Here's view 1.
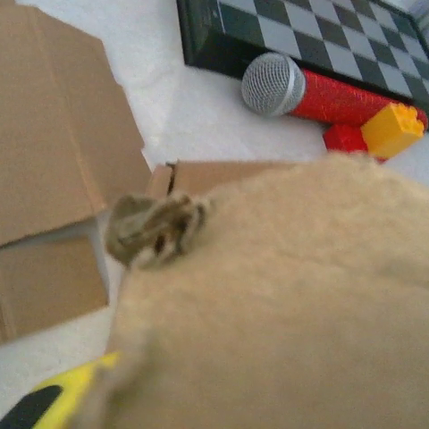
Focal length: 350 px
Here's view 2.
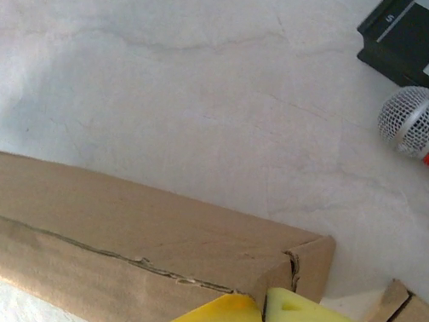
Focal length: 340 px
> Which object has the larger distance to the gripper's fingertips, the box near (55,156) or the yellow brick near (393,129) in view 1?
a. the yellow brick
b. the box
a. the yellow brick
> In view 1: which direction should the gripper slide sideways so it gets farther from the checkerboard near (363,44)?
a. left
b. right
a. left
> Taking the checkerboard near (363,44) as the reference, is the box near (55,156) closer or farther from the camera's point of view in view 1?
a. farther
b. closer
b. closer
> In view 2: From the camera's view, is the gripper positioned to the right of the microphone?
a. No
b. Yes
a. No
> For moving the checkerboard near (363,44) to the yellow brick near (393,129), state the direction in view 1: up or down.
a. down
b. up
a. down
